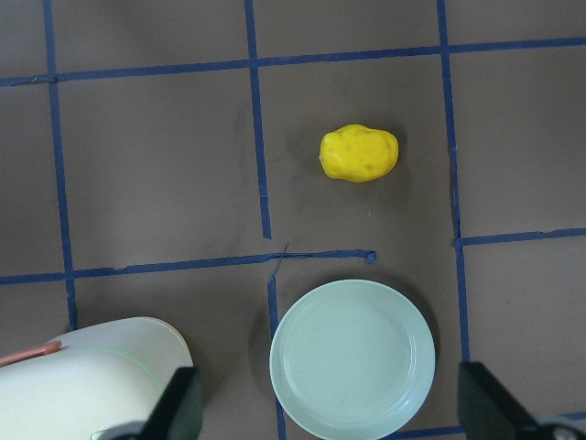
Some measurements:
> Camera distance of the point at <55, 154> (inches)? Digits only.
20.1
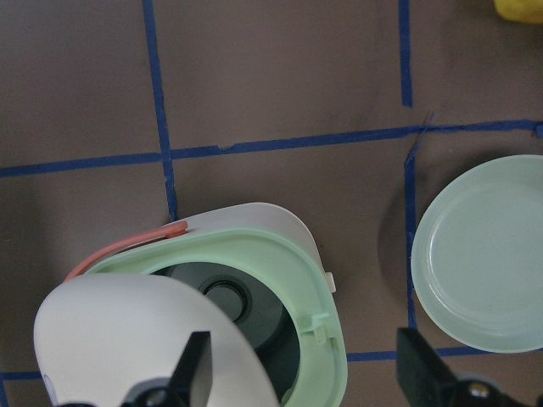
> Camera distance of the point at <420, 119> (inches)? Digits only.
15.1
